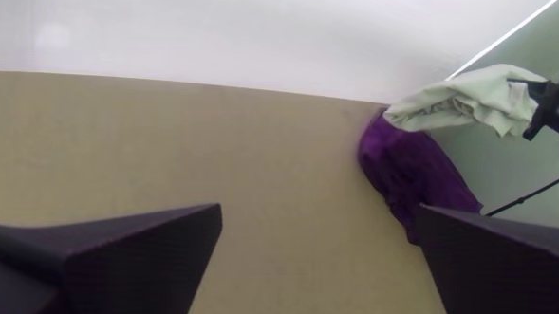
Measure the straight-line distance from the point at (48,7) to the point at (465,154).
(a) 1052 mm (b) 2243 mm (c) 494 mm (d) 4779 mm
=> b
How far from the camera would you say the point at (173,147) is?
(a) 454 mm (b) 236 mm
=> a
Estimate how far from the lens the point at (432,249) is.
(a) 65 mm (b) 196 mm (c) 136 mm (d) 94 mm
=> d
